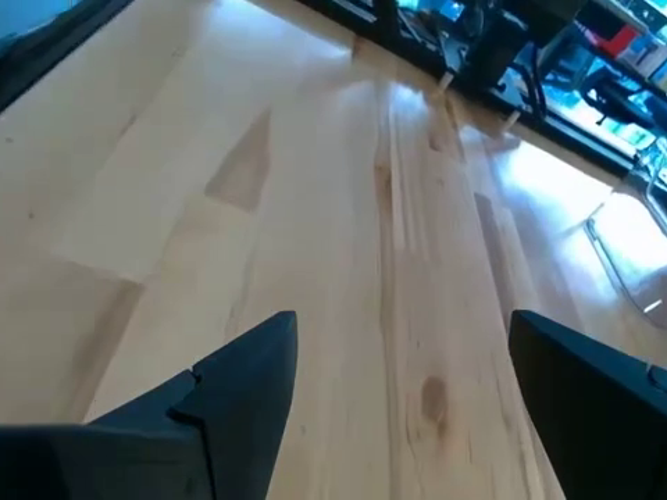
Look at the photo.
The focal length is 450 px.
1. I'd like to know which is nearer the camera: the surface at 335,111 or the surface at 595,28.
The surface at 335,111
2. If I'm looking through this camera, how far away is the surface at 514,289 in meters?
0.339 m
3. Need depth of the surface at 414,424 from the camera. (Unit: meters)
0.224 m
4. What depth does the camera see the surface at 152,120 at in meters?
0.287 m
5. How far away from the viewer does the surface at 594,210 sit in meters?
0.516 m
6. does the camera sit more than 0.98 m from the surface at 432,107
True or false?
False
7. What's the as-the-crow-flies distance from the surface at 595,28 to the surface at 432,107 in meters?
0.771 m
8. What's the distance between the surface at 414,424 and the surface at 335,111 in meters?
0.272 m
